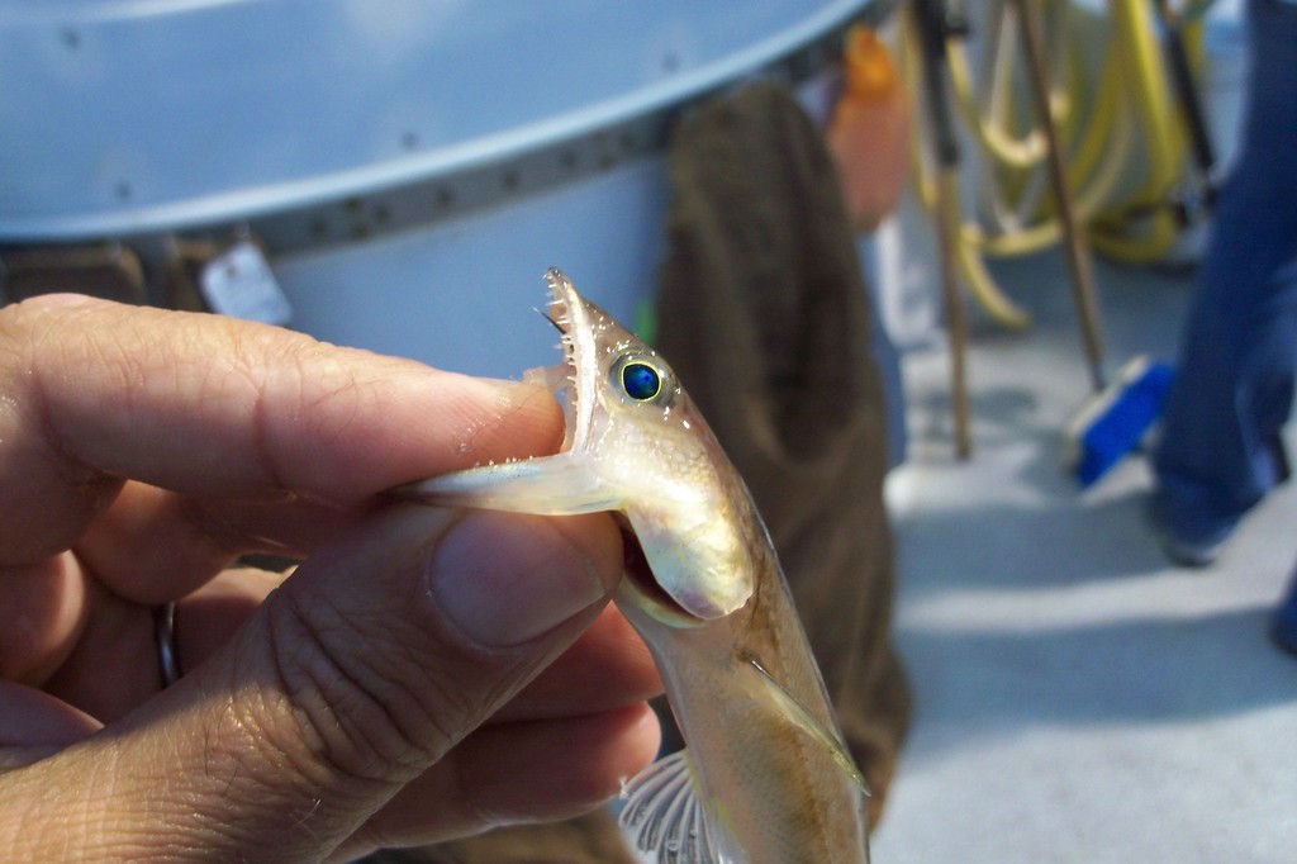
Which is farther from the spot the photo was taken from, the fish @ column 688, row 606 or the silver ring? The silver ring
